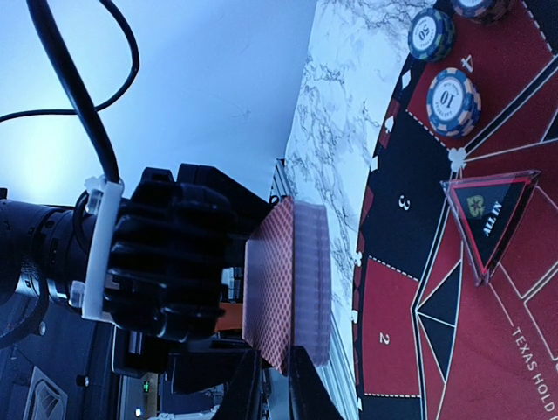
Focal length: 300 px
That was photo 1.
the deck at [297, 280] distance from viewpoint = 104 mm
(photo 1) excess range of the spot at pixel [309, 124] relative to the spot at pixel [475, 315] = 325 mm
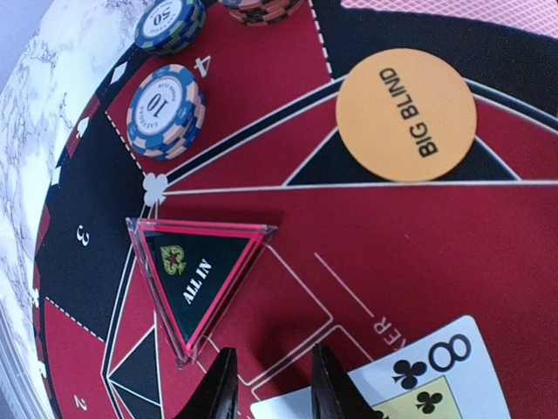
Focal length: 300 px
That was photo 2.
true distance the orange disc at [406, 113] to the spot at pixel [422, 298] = 60 mm
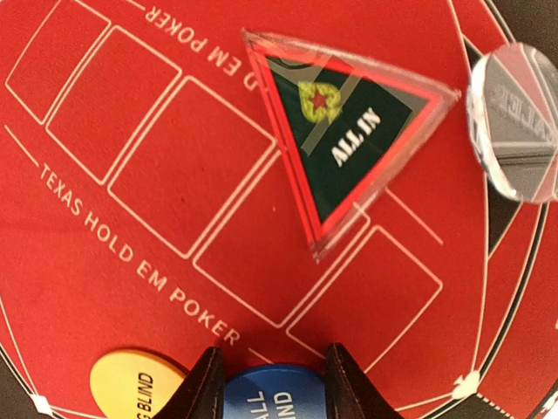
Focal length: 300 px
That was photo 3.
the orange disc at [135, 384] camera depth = 94 mm
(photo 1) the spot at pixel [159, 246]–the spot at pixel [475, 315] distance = 172 mm
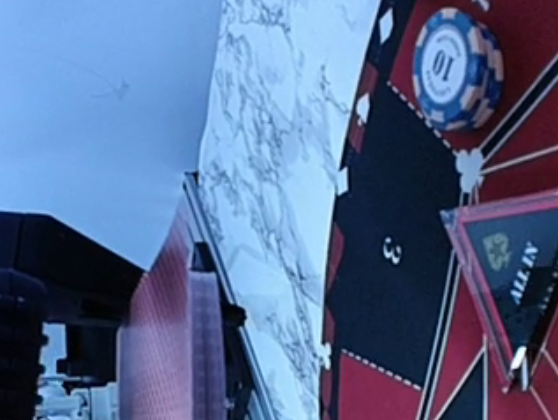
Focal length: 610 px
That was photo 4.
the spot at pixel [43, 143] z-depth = 643 mm
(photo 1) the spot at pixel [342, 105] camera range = 341 mm
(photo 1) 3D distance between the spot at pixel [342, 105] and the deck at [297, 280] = 290 mm
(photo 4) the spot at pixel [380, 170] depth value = 275 mm
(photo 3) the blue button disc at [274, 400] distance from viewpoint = 92 mm
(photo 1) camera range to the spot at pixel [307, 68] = 477 mm
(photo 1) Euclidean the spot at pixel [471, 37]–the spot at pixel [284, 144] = 527 mm
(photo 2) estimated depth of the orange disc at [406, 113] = 89 mm
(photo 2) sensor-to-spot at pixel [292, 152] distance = 107 mm
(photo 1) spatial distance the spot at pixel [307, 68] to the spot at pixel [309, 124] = 107 mm
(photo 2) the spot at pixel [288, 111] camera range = 110 mm
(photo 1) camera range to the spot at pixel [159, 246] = 56 mm
